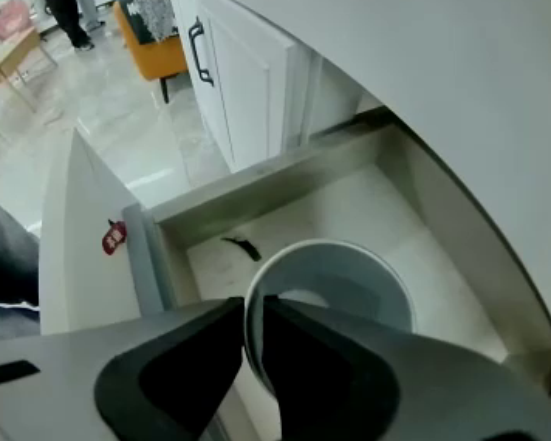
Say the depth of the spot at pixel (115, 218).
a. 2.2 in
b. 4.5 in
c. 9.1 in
b. 4.5 in
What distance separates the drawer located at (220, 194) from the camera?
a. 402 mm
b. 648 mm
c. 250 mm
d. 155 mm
d. 155 mm
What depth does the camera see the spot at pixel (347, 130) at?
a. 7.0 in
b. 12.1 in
a. 7.0 in
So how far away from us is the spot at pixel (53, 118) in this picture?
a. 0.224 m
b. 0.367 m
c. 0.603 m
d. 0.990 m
d. 0.990 m
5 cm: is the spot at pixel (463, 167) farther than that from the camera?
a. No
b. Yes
b. Yes
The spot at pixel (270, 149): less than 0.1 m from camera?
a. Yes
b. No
b. No
